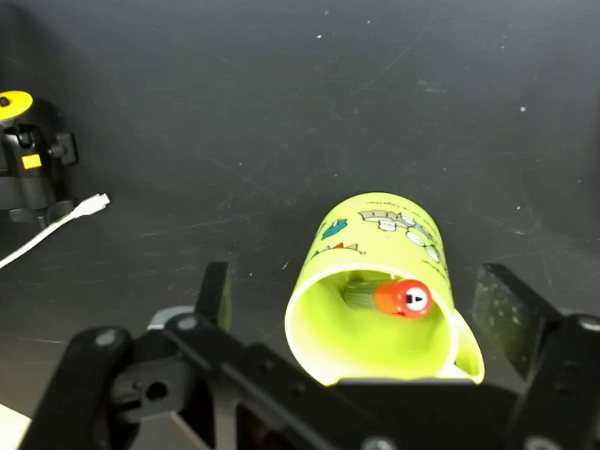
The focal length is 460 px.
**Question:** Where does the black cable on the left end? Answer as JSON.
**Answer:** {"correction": "The cable on the left is white, not black", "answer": "Its visible connector end lies on the dark surface, near the black and yellow device"}

**Question:** Camera-to-marker located at <399, 299> range (centimetres)? Number only.
**Answer:** 21.1

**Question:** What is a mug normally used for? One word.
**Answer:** Drinking

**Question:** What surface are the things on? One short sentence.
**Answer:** They are on a dark, scuffed, flat surface.

